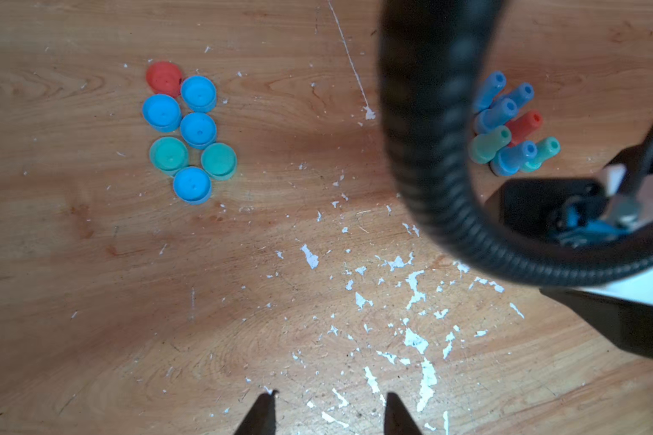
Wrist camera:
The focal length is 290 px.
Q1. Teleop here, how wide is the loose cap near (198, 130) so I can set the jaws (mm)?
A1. It's about 26 mm across.

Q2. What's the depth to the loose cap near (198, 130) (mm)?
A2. Roughly 225 mm from the viewpoint.

